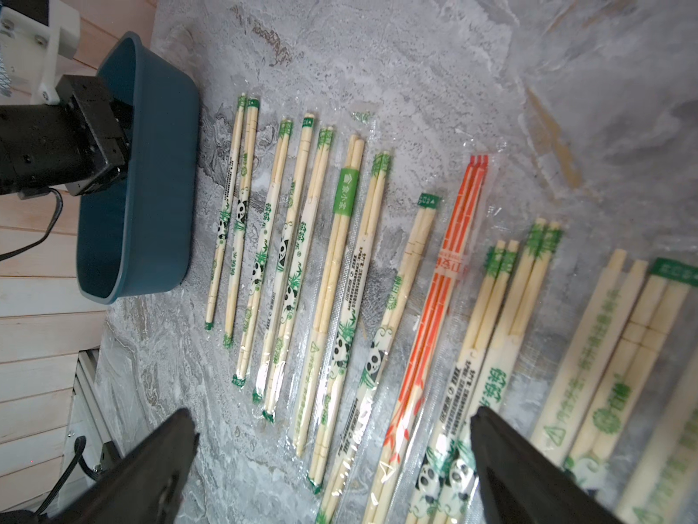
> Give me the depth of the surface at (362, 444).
Approximately 0.173 m
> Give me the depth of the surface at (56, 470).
Approximately 0.561 m
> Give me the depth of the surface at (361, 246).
Approximately 0.178 m
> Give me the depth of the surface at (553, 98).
Approximately 0.130 m
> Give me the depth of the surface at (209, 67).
Approximately 0.303 m
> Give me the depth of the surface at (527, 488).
Approximately 0.076 m
